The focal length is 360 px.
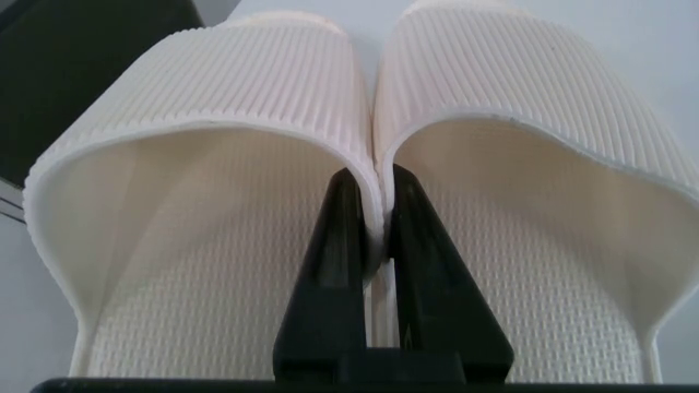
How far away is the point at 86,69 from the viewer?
0.446 metres

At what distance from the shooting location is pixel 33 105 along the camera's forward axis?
0.410 metres

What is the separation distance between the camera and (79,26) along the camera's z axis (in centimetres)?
43.6

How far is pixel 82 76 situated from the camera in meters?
0.443

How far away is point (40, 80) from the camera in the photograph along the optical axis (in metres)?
0.411

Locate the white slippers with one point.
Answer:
(208, 153)

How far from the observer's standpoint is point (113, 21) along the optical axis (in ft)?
1.505

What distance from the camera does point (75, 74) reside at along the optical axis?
1.437 ft
